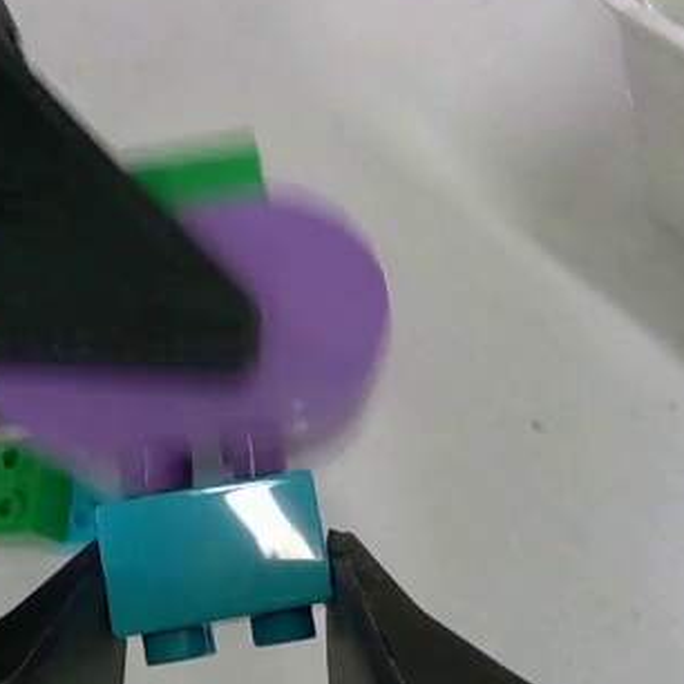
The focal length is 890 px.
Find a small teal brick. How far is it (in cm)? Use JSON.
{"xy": [193, 557], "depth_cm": 12.5}
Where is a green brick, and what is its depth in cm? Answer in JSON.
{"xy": [14, 499], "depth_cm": 27.6}
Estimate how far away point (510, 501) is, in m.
0.26
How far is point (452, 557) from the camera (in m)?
0.26
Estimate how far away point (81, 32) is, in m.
0.39
